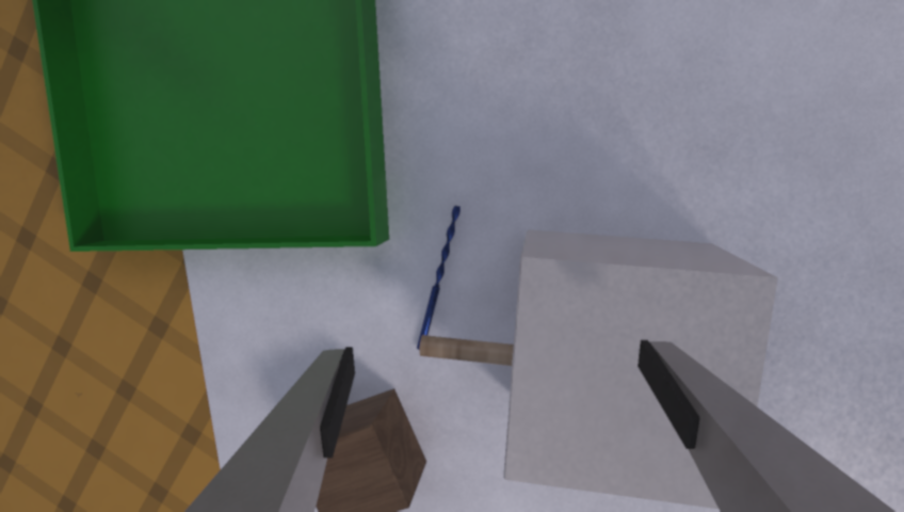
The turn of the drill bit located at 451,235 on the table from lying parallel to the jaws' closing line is 74°.
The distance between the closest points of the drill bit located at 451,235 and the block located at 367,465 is 1.9 cm.
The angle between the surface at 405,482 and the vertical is 0°.
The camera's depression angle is 77°.
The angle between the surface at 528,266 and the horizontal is 0°.
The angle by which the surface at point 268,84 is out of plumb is 90°.
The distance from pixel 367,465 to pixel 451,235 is 8.4 cm.
